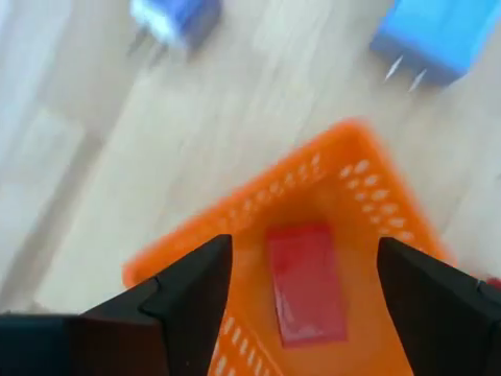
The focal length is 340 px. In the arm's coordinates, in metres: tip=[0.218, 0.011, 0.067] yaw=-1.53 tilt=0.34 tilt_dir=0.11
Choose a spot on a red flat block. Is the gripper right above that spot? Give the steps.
Red flat block: pixel (303, 282)
Where the gripper would land: (296, 228)
Offset right in the image ≈ 0.003 m
Offset up in the image ≈ -0.026 m
Image right, in the arm's axes = (cos(yaw), sin(yaw)) = (cos(-1.53), sin(-1.53)) = (0.041, -0.999)
Image up, in the arm's axes = (-sin(yaw), cos(yaw)) = (0.999, 0.041)
Move = offset right × image right + offset up × image up = 0.003 × (0.041, -0.999) + (-0.026) × (0.999, 0.041) = (-0.026, -0.004) m
Goal = tip + move = (0.218, 0.011) + (-0.026, -0.004) = (0.192, 0.007) m
Length of the move = √((-0.026)² + (-0.004)²) = 0.026 m
Lined up (within 0.02 m)? 0.026 ≥ 0.02, so no
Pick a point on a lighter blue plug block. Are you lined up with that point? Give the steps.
Lighter blue plug block: pixel (439, 33)
Where the gripper would land: (296, 228)
Offset right in the image ≈ 0.065 m
Offset up in the image ≈ 0.089 m
Image right, in the arm's axes = (cos(yaw), sin(yaw)) = (cos(-1.53), sin(-1.53)) = (0.041, -0.999)
Image up, in the arm's axes = (-sin(yaw), cos(yaw)) = (0.999, 0.041)
Move = offset right × image right + offset up × image up = 0.065 × (0.041, -0.999) + 0.089 × (0.999, 0.041) = (0.092, -0.061) m
Goal = tip + move = (0.218, 0.011) + (0.092, -0.061) = (0.310, -0.050) m
Length of the move = √(0.092² + (-0.061)²) = 0.110 m
Lined up (within 0.02 m)? 0.110 ≥ 0.02, so no
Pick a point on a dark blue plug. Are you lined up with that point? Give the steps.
Dark blue plug: pixel (177, 17)
Where the gripper would land: (296, 228)
Offset right in the image ≈ -0.054 m
Offset up in the image ≈ 0.099 m
Image right, in the arm's axes = (cos(yaw), sin(yaw)) = (cos(-1.53), sin(-1.53)) = (0.041, -0.999)
Image up, in the arm's axes = (-sin(yaw), cos(yaw)) = (0.999, 0.041)
Move = offset right × image right + offset up × image up = -0.054 × (0.041, -0.999) + 0.099 × (0.999, 0.041) = (0.097, 0.058) m
Goal = tip + move = (0.218, 0.011) + (0.097, 0.058) = (0.315, 0.069) m
Length of the move = √(0.097² + 0.058²) = 0.113 m
Lined up (within 0.02 m)? 0.113 ≥ 0.02, so no
